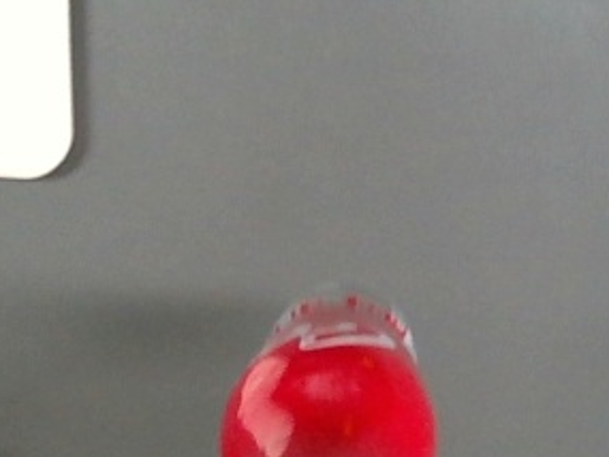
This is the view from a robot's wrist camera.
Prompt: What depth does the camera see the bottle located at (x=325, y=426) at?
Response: about 16.9cm

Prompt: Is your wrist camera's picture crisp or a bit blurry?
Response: A bit blurry.

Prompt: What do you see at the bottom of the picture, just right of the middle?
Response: It's a shiny red, rounded object with a clear, ridged end, which looks like a bottle.

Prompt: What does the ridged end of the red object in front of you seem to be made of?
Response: It seems to be made of clear plastic.

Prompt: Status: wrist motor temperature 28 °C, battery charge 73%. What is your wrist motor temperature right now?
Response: 28 °C.

